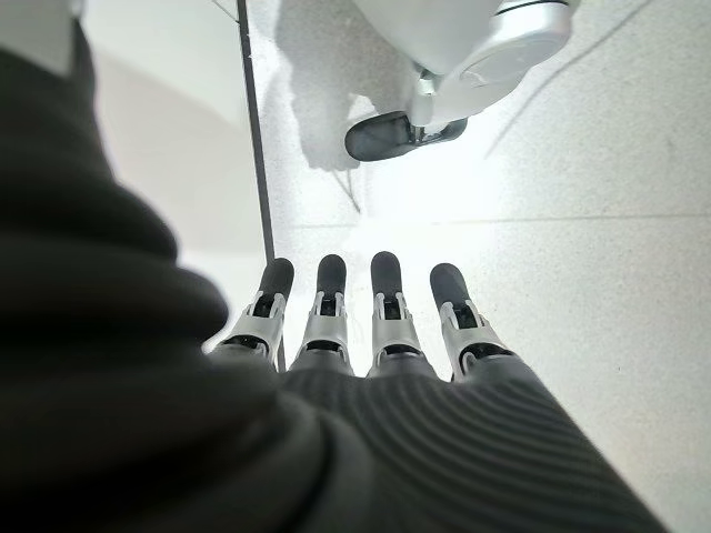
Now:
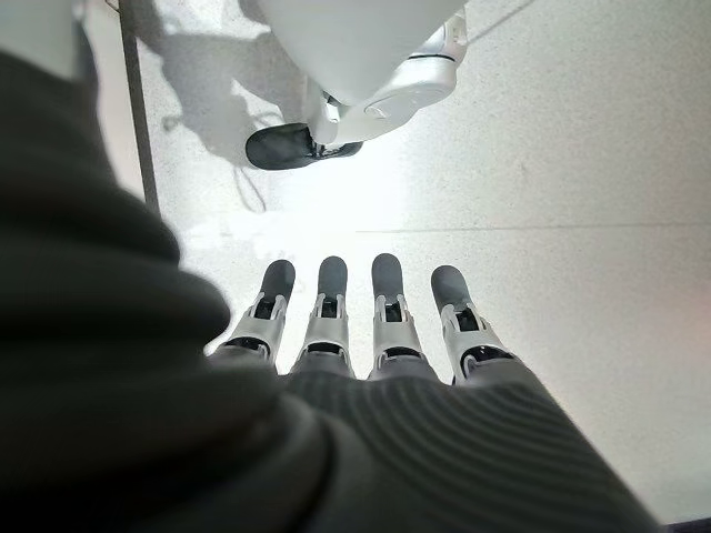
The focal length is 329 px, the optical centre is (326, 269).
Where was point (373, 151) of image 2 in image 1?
[479, 132]
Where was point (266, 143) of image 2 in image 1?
[364, 134]
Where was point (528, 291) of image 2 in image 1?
[673, 293]
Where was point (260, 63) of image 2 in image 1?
[361, 56]
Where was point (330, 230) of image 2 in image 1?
[427, 219]
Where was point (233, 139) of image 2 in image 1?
[334, 133]
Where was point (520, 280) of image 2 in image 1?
[663, 279]
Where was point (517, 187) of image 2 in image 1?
[661, 166]
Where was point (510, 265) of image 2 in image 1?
[650, 261]
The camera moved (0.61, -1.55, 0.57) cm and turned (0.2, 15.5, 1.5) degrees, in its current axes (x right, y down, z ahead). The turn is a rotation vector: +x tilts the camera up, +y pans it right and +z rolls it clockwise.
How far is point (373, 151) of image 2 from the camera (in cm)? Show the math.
Match in image 1: (479, 132)
Lens distortion: small
Without the rotation = (479, 132) rotated by (-0.2, -15.5, -1.5) degrees = (377, 142)
Parallax in y = 142 - 151 = -9 px, too small to triangulate
Depth ≈ 53.2 cm
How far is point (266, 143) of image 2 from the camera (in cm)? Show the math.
Match in image 1: (364, 134)
Lens distortion: small
Without the rotation = (364, 134) rotated by (-0.2, -15.5, -1.5) degrees = (271, 135)
Parallax in y = 135 - 143 = -8 px, too small to triangulate
Depth ≈ 49.8 cm
